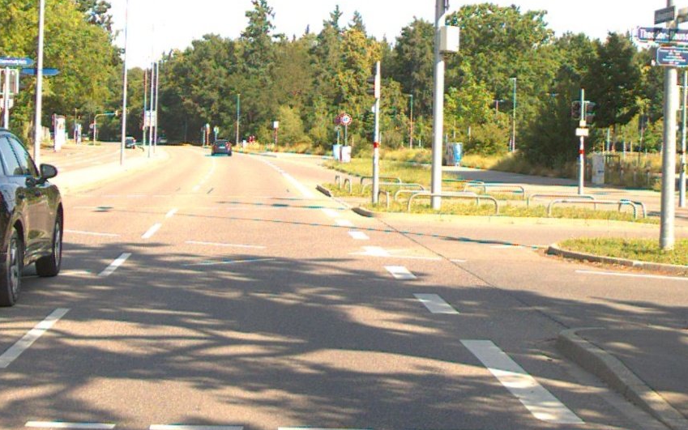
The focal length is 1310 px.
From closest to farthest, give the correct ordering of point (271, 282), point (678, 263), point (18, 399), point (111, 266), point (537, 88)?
point (18, 399), point (271, 282), point (111, 266), point (678, 263), point (537, 88)

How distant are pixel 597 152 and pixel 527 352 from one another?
145ft

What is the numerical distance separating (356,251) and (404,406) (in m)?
10.6

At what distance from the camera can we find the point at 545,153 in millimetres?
62936

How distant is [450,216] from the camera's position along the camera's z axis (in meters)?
26.8

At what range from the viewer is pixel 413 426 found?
717 cm

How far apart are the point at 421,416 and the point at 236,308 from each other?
4.68 m

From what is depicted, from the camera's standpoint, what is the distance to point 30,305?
38.9 feet

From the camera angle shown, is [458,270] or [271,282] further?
[458,270]

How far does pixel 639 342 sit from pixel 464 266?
6.65 m

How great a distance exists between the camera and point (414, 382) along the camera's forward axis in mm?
8502

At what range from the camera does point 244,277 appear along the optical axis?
14535 millimetres

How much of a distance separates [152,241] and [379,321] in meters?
8.91

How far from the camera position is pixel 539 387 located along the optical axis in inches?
333

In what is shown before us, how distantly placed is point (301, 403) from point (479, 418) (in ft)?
3.41

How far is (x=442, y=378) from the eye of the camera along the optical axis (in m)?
8.72

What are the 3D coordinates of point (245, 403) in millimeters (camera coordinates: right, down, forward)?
(-589, 1061, 7816)

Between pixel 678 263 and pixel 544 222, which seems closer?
pixel 678 263

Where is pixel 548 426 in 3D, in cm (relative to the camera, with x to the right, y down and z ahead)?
(112, 110, 730)

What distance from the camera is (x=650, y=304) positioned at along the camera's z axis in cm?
1312

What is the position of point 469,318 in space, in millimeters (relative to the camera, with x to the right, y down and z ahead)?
(1104, 867, 11695)

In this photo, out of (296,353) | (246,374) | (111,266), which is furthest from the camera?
(111,266)

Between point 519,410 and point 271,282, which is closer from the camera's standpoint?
point 519,410
